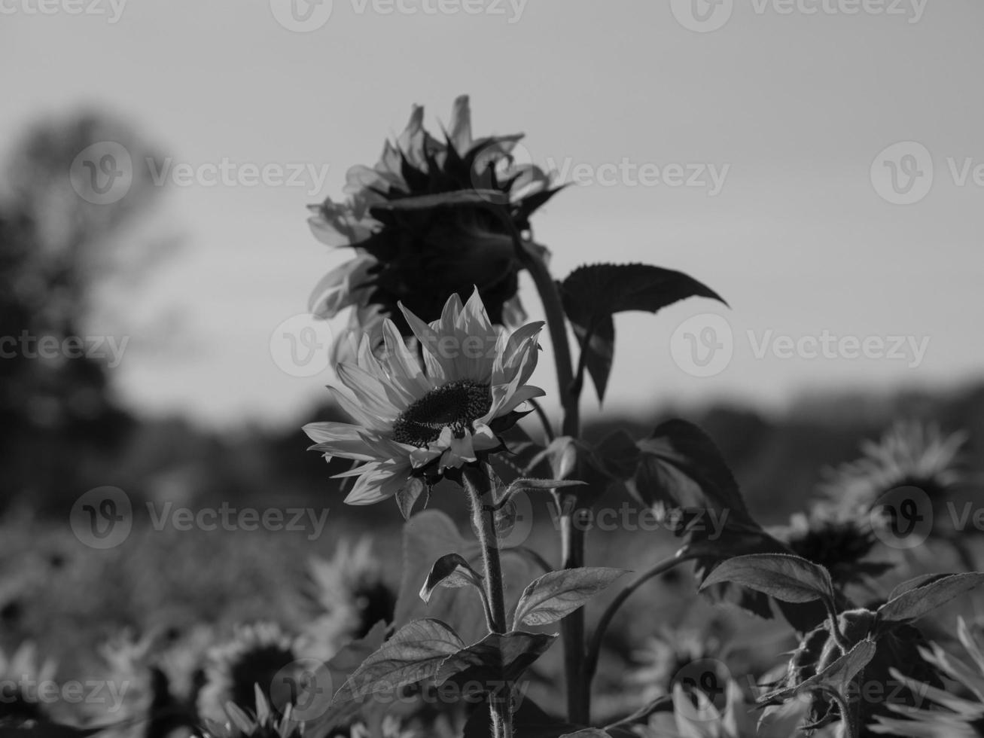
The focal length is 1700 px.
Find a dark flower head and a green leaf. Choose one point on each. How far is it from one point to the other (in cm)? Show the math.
Dark flower head: pixel (429, 233), depth ≈ 121.2 cm
Green leaf: pixel (619, 297), depth ≈ 121.7 cm
Gap across the image ≈ 14.3 cm
Depth gap = 121.7 − 121.2 = 0.5 cm
Distance = √(gap across the image² + depth gap²) = √(14.3² + 0.5²) = 14.3 cm
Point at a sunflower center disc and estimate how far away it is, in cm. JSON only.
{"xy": [442, 413], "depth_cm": 97.8}
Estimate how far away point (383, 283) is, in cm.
121.1
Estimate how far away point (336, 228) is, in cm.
124.6
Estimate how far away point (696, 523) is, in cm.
118.6
